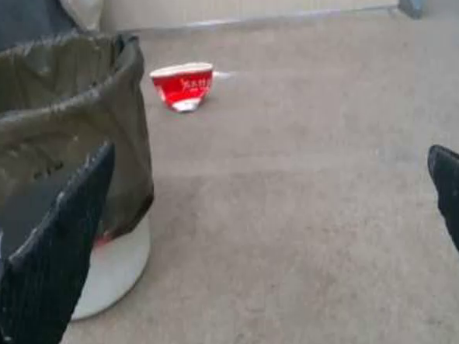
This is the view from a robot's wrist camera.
Order the trash can near (22, 114) and the crushed red cup near (182, 85) by distance to the camera: which is closest?
Answer:
the trash can
length the crushed red cup near (182, 85) please
Give it in m. No need to be exact.
Answer:
about 0.13 metres
how far away is the crushed red cup near (182, 85) from the trash can near (22, 114)
Give it in m. No need to be exact.
Answer:
about 0.59 metres
